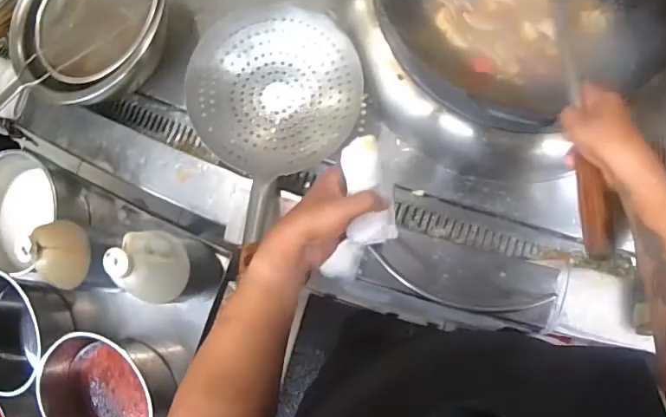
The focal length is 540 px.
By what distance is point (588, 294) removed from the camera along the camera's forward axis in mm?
657

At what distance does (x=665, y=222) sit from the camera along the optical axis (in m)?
0.387

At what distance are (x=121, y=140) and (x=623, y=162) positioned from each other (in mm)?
686

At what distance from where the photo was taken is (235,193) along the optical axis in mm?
764

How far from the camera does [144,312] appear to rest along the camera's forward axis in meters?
0.734

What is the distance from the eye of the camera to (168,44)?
867 millimetres

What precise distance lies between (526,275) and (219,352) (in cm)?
40.7

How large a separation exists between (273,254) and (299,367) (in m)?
0.994

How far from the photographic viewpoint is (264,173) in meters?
0.708

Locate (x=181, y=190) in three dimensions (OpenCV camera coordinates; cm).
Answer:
(-22.3, -2.0, 77.3)

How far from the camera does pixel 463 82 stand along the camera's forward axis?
0.644 metres

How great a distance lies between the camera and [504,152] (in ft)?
2.537

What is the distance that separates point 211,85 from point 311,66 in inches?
6.13

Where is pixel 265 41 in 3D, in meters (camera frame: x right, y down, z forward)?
(-0.106, -0.247, 0.780)

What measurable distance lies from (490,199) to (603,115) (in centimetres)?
35.2

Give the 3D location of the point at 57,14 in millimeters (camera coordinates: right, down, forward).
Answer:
(-466, -285, 758)

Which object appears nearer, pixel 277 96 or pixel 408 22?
pixel 408 22

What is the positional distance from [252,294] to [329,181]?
0.146 m

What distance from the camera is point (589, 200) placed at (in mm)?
436
